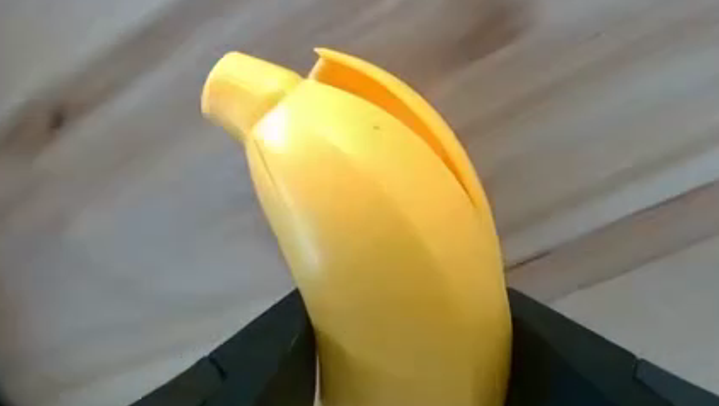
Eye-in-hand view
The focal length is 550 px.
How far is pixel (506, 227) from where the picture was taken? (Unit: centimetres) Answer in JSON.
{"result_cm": 12.3}
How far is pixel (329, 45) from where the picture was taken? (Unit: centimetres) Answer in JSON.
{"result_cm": 12.0}
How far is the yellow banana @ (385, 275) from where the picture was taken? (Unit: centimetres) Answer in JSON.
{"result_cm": 8.2}
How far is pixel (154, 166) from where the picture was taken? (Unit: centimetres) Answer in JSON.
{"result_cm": 13.7}
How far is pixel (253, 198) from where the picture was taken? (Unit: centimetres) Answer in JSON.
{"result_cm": 13.3}
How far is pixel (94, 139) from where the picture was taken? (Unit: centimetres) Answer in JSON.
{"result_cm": 13.8}
